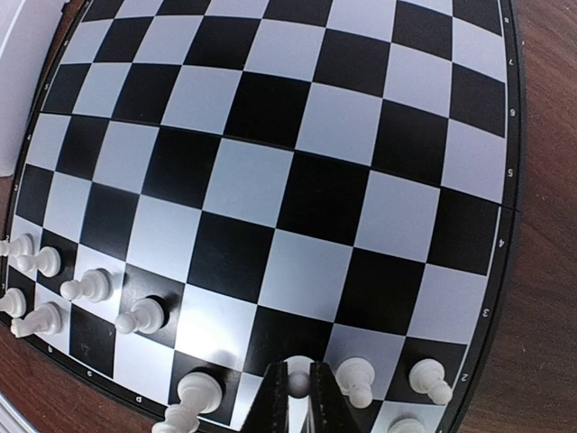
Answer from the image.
**Question:** The spot at pixel (32, 128) or the spot at pixel (183, 401): which one is farther away from the camera?
**Answer:** Of the pair the spot at pixel (32, 128) and the spot at pixel (183, 401), the one farther out is the spot at pixel (32, 128).

**Question:** From this vantage point, how far off is the board near (270, 180)?
**Answer:** Measured from the camera, the board near (270, 180) is 122 mm away.

**Question:** In this picture, how far from the camera is the spot at pixel (383, 275)?
**Answer:** In camera coordinates, the spot at pixel (383, 275) has a depth of 117 mm.

**Question:** From the camera, how far is the spot at pixel (468, 60)?
**Answer:** Relative to the camera, the spot at pixel (468, 60) sits at a depth of 121 mm.

**Question:** Estimate depth: the spot at pixel (462, 409).
**Answer:** The spot at pixel (462, 409) appears at a camera distance of 109 mm.

**Question:** What's the camera depth reading for the spot at pixel (398, 133)?
**Answer:** Measured from the camera, the spot at pixel (398, 133) is 121 mm away.

